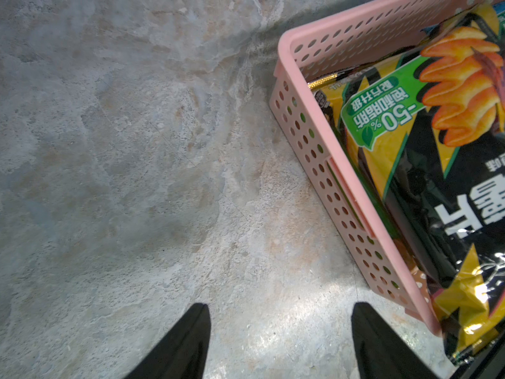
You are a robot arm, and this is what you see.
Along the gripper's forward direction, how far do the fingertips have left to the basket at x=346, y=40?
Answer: around 19.1 cm
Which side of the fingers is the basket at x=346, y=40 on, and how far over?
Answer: right by 6.6 cm
